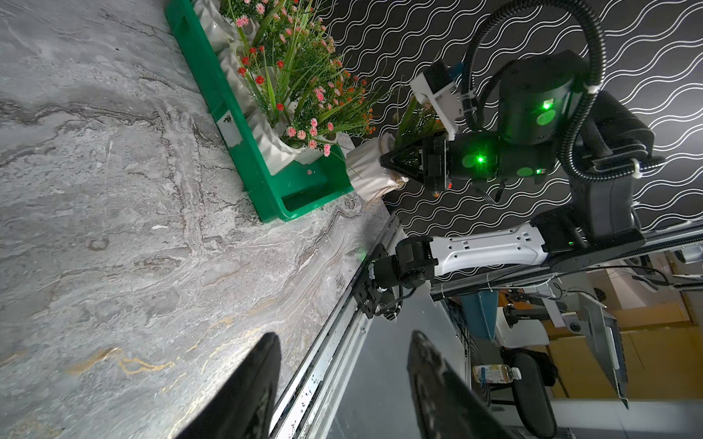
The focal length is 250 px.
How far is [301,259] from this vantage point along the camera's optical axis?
42.1 centimetres

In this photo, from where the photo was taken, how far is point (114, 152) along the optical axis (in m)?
0.26

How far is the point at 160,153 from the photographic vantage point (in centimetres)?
29.7

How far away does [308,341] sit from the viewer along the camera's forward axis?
1.219 feet

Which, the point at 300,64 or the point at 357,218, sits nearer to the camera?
the point at 300,64

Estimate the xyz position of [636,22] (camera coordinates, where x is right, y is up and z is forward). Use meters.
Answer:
(0.563, 0.335, 0.474)

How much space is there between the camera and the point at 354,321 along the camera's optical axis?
0.47 metres

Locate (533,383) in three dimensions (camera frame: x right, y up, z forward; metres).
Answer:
(0.875, -0.767, 1.144)

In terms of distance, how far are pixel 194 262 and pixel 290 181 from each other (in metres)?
0.22

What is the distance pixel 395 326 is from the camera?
0.58m

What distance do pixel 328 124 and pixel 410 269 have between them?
0.30 meters

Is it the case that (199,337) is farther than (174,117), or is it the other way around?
(174,117)

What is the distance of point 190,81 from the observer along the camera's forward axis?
37.0cm

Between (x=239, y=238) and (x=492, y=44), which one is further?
(x=492, y=44)

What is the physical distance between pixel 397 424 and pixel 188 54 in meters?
0.69

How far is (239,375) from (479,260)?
18.36 inches

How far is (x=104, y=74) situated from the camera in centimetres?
27.9

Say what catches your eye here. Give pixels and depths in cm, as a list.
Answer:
- box [266, 198]: 35.7 cm
